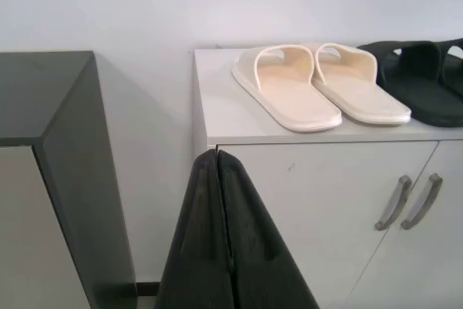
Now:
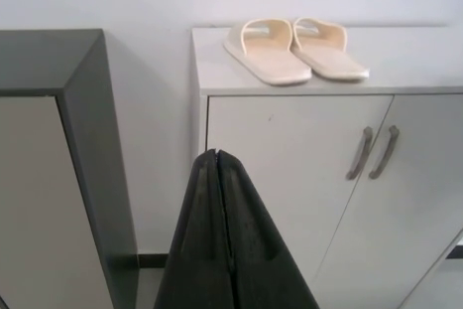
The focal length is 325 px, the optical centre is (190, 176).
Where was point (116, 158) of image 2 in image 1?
[111, 191]
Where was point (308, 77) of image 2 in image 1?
[338, 123]
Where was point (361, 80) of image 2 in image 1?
[400, 125]
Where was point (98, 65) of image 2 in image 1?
[89, 94]
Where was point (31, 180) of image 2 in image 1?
[9, 234]
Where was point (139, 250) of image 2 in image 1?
[137, 278]
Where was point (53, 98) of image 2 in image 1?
[29, 148]
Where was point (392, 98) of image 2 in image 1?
[436, 145]
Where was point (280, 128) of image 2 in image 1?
[301, 178]
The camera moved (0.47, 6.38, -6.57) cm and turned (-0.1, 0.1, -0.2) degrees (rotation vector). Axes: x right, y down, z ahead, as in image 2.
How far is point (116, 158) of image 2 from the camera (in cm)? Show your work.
Same point in image 1: (111, 191)
Lens distortion: small
Corrected for the turn = (111, 191) rotated by (0.1, -0.1, 0.2) degrees = (110, 190)
Shift in y = 190 - 158 = 32 px
Pixels from centre = 190 - 176 = 14 px
Depth = (focal length * move down - pixels from centre * move ahead) / shift = (325 * 6.38 - 14 * (-6.57)) / 32 = (2073.5 - (-91.98)) / 32 = 2165.48 / 32 = 67.7 cm
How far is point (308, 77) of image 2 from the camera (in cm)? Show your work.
Same point in image 1: (338, 123)
Lens distortion: small
Corrected for the turn = (338, 123) rotated by (0.1, -0.1, 0.2) degrees = (338, 123)
Shift in y = 123 - 77 = 46 px
Pixels from centre = 123 - 176 = -53 px
Depth = (focal length * move down - pixels from centre * move ahead) / shift = (325 * 6.38 - (-53) * (-6.57)) / 46 = (2073.5 - 348.21) / 46 = 1725.29 / 46 = 37.5 cm
